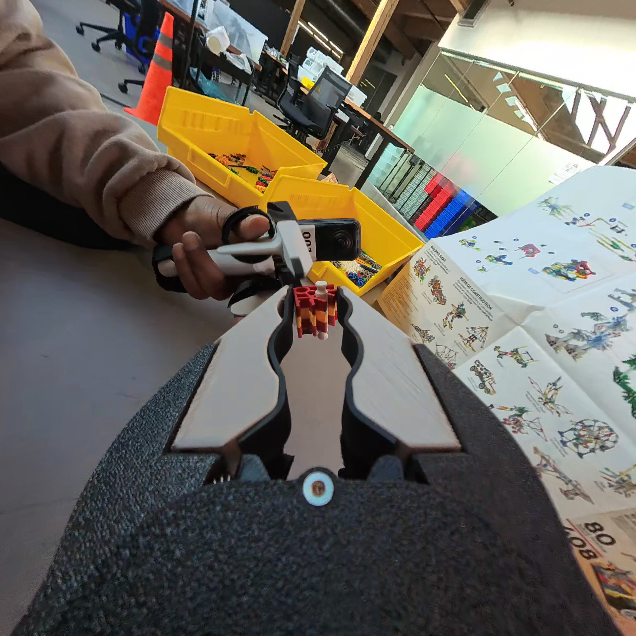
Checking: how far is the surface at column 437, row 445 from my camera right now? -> 64 millimeters
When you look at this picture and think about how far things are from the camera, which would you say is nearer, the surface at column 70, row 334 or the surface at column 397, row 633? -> the surface at column 397, row 633
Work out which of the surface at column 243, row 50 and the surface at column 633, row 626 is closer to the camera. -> the surface at column 633, row 626
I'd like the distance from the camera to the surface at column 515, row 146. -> 3674 millimeters
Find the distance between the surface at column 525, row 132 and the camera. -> 3597 millimeters
